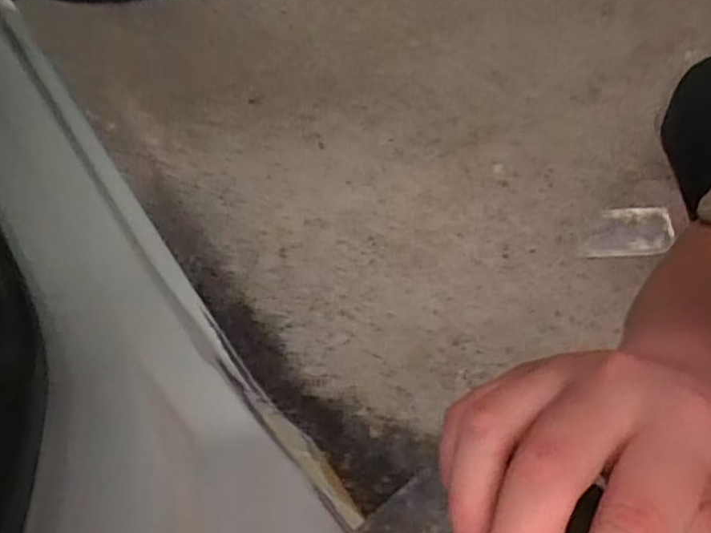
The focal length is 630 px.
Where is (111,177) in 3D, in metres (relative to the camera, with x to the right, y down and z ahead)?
(-0.239, -0.087, 0.628)

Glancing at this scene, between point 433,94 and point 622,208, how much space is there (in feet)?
1.118

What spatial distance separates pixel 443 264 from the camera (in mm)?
898

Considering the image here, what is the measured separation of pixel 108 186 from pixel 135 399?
26.7cm

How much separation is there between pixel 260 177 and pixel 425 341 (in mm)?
356

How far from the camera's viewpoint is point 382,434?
2.590 feet

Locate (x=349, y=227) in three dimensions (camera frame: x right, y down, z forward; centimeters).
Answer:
(-0.9, -5.7, 91.9)

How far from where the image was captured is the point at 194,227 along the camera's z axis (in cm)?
91.9

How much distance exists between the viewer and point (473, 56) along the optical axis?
103.3cm

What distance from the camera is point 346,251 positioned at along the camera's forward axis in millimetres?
904

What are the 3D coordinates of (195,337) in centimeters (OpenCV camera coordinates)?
(-12.8, 5.7, 51.4)

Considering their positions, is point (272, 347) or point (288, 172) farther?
point (288, 172)

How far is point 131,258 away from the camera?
1.831ft

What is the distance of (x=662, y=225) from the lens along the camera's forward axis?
0.914 m

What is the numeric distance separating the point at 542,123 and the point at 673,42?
1.106 feet

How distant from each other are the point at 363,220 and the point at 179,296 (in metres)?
0.408

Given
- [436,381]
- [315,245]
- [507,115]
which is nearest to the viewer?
[436,381]

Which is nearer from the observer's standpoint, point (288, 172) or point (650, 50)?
point (288, 172)

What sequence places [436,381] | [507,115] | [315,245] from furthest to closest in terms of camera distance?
[507,115]
[315,245]
[436,381]

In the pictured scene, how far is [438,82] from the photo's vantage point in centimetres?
101.2

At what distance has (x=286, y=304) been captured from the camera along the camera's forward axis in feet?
2.866

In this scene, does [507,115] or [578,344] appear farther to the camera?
[507,115]

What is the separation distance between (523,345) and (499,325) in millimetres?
40
